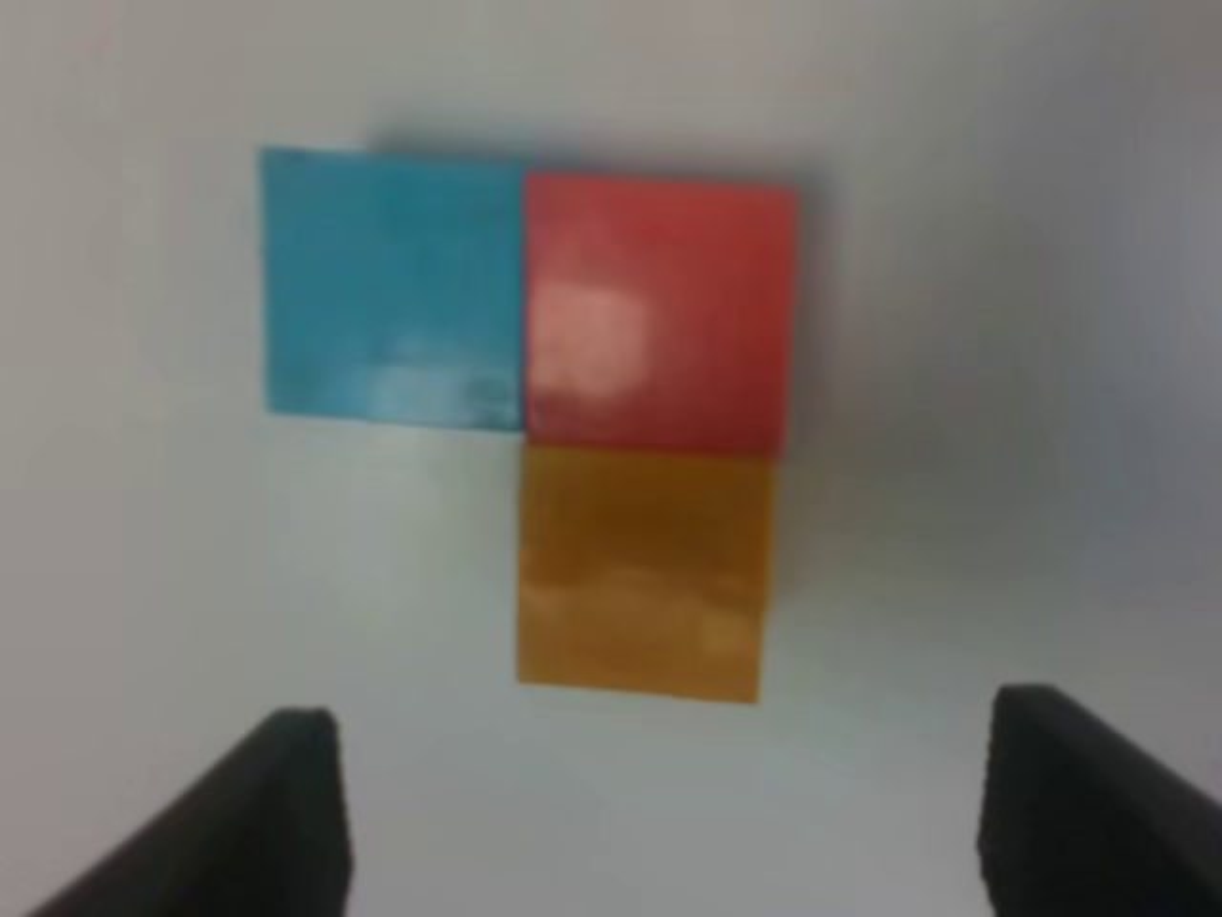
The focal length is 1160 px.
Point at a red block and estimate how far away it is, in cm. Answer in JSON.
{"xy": [657, 316], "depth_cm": 17.7}
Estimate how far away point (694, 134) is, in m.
0.222
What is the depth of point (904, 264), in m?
0.222
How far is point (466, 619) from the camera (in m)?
0.241
